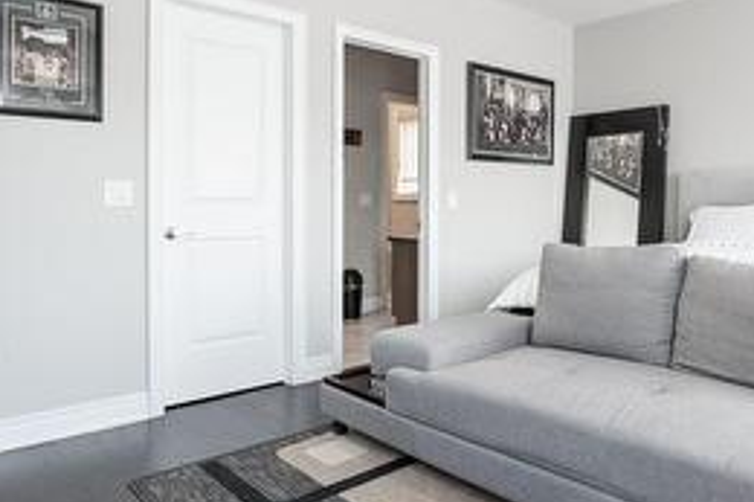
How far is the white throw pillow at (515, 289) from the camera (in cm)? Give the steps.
Edge pixels: (489, 303), (537, 303)
Actual size ≈ 27.2 cm
Size in pixels = 537 - 489 = 48 px
Focal length ≈ 610 px
Distance from the camera = focal length · actual size / size in pixels = 610 · 27.2 / 48 = 345.7 cm
